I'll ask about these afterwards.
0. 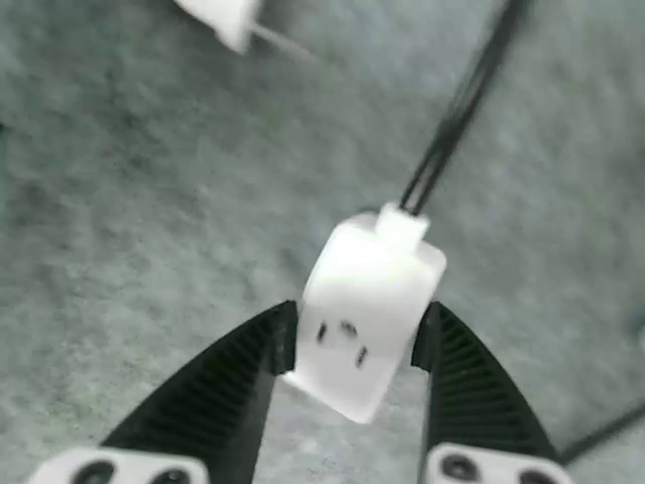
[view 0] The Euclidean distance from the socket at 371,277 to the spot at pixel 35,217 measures 3.6 in.
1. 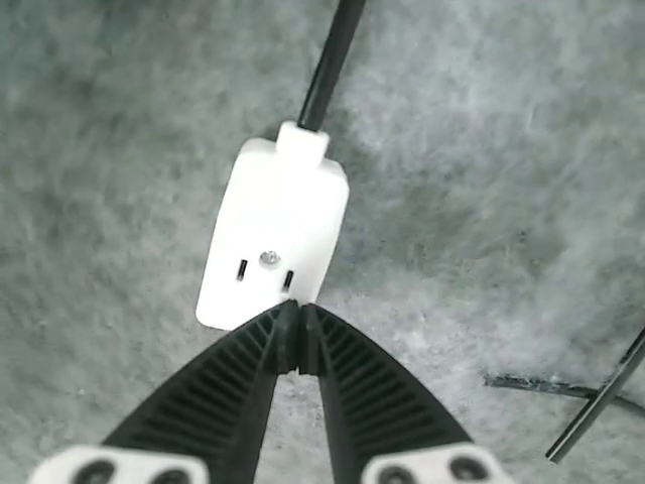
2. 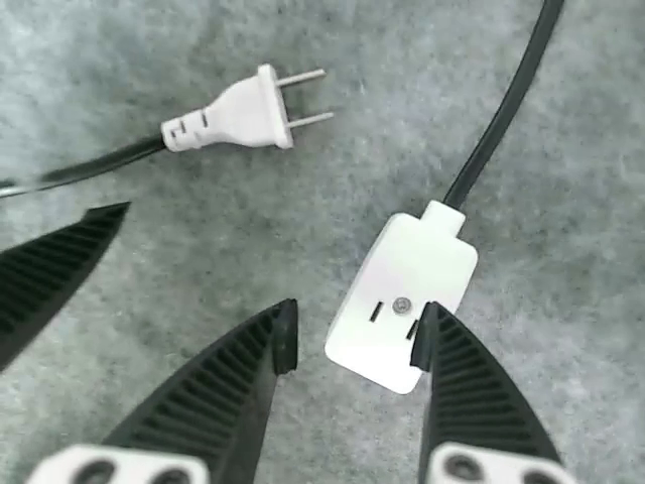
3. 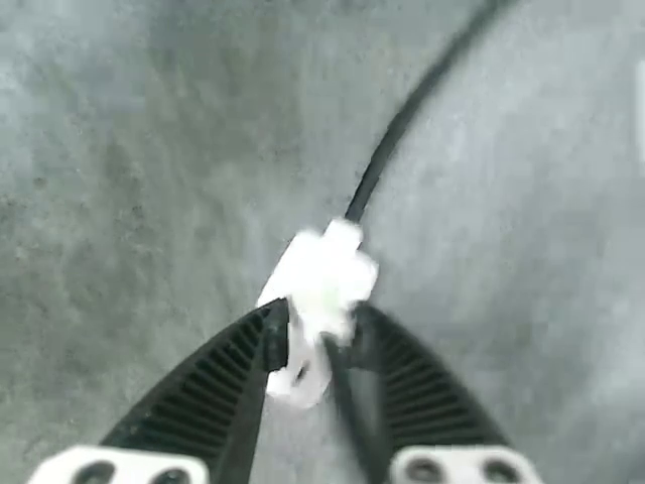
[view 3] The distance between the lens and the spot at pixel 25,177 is 5.6 in.
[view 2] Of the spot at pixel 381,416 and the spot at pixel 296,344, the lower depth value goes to the spot at pixel 296,344.
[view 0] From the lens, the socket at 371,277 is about 4.5 in away.
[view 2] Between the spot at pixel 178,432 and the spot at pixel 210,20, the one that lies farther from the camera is the spot at pixel 210,20.
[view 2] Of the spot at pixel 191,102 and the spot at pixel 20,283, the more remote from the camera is the spot at pixel 191,102.
